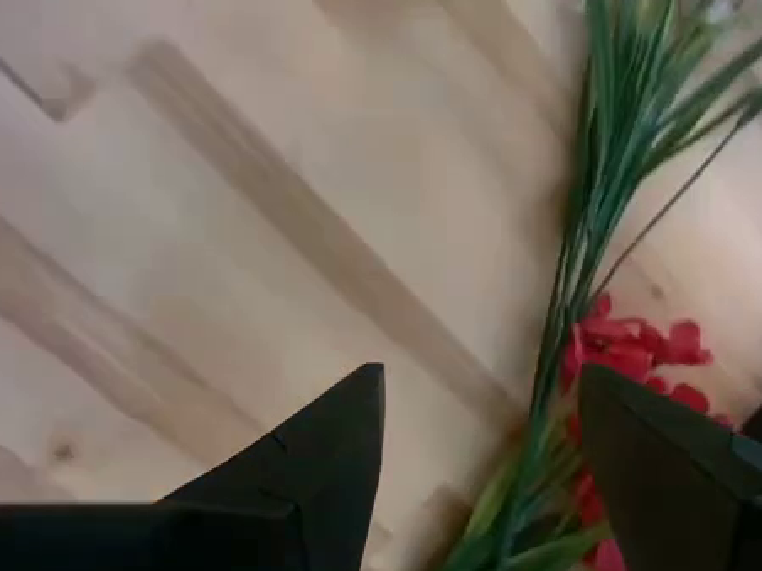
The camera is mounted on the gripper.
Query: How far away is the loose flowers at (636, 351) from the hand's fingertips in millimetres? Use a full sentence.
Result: The loose flowers at (636, 351) lie roughly 131 mm from the fingertips.
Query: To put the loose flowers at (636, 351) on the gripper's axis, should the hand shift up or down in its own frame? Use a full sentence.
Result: For pointing at the loose flowers at (636, 351), the required vertical shift in gripper coordinates is down.
